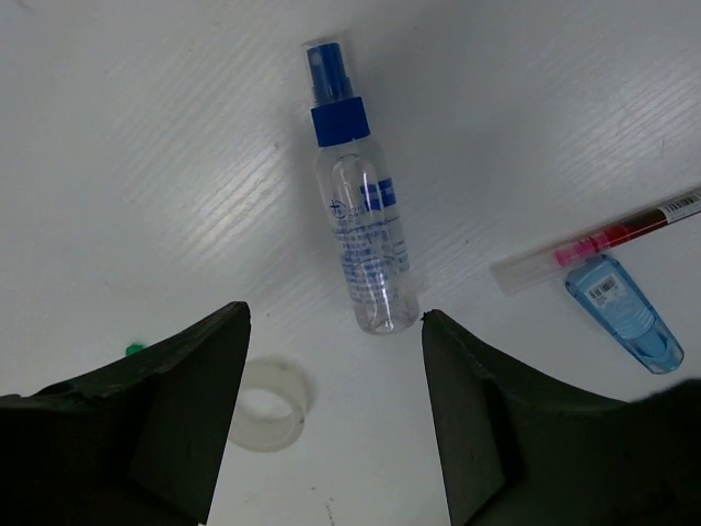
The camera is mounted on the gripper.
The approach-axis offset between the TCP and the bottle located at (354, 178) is 6.5 centimeters.
